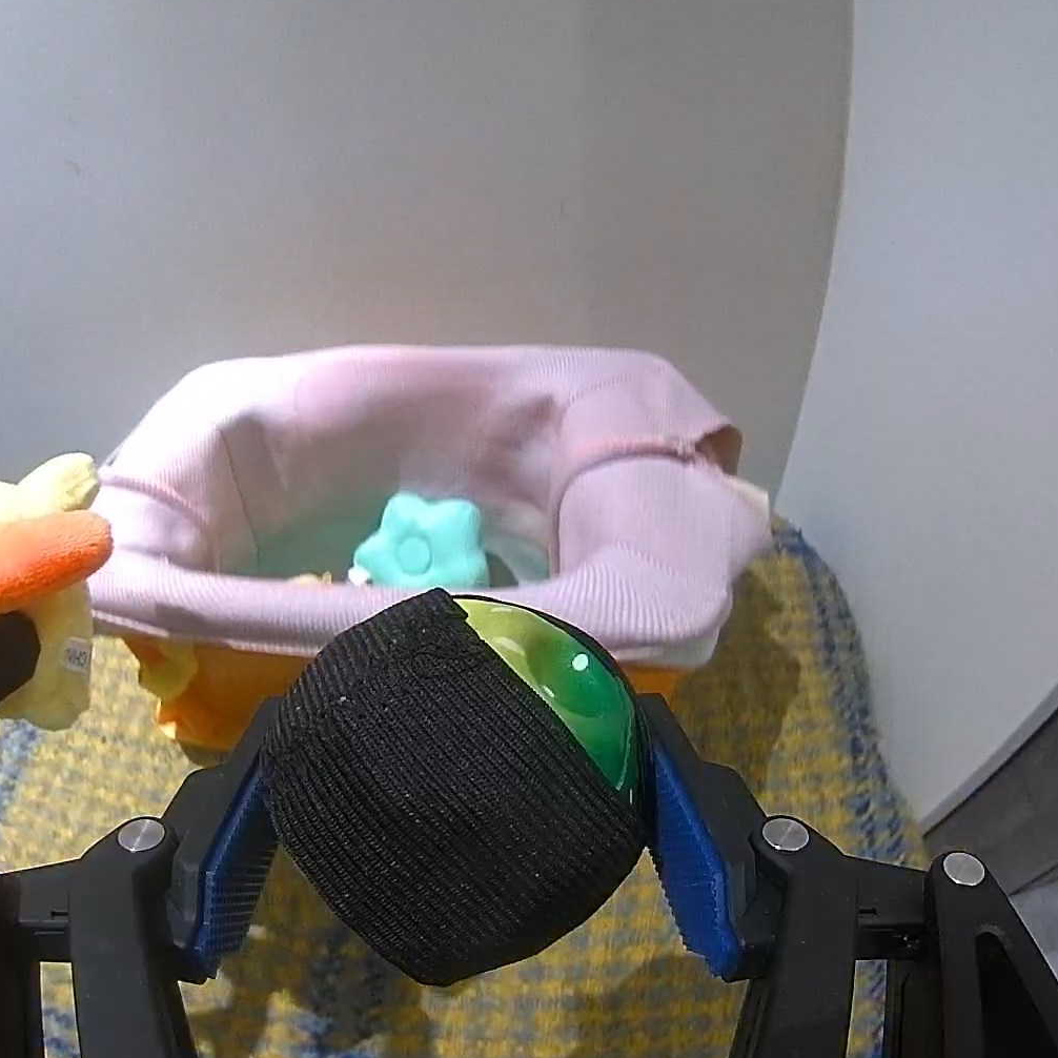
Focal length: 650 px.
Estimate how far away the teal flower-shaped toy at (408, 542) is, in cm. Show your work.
Physical span: about 7.2 cm
Edge pixels: (361, 542), (483, 542)
Span in pixels = 483 - 361 = 122 px
Depth = focal length * physical span / span in pixels = 650 * 7.2 / 122 = 38.4 cm
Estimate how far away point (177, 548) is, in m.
0.283
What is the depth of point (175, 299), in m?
0.449
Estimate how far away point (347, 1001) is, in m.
0.234
